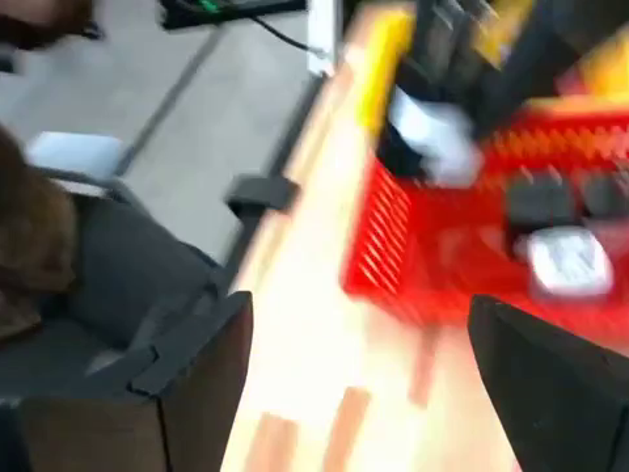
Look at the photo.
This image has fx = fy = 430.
- How much is the distance from the surface at (199, 256) to the surface at (515, 60)?
A. 114.1 cm
B. 33.8 cm
C. 76.0 cm
D. 50.7 cm
- C.
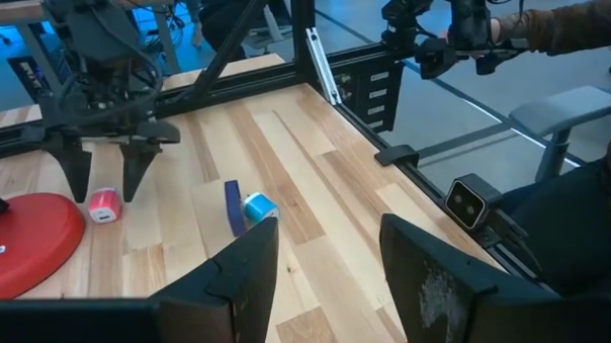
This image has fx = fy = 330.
- How much is the distance from the surface at (273, 205) to the surface at (526, 246)?
A. 17.1 cm
B. 26.2 cm
- B.
